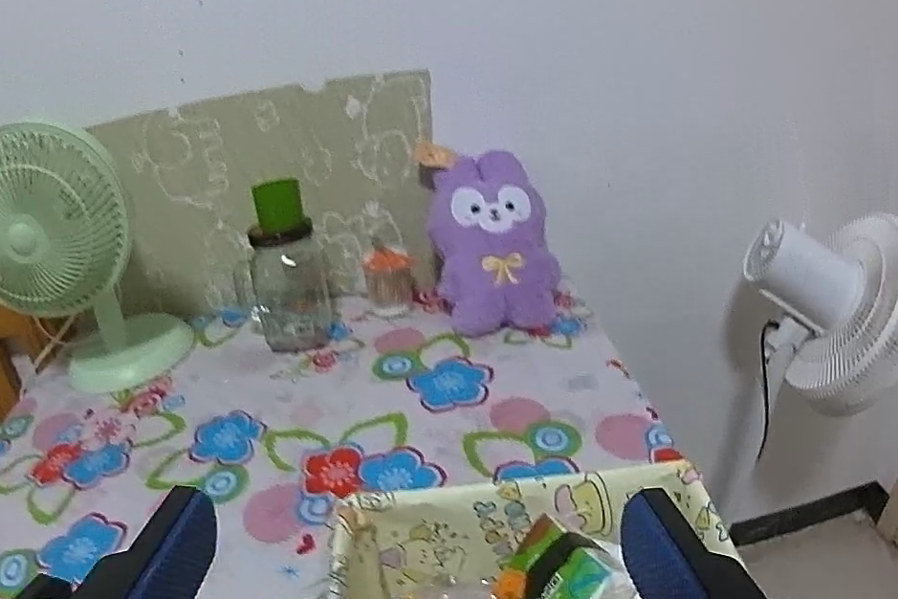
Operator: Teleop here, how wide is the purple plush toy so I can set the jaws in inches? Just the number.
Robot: 4.8
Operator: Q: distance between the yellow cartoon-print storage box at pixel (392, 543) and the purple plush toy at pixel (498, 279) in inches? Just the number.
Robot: 14.8
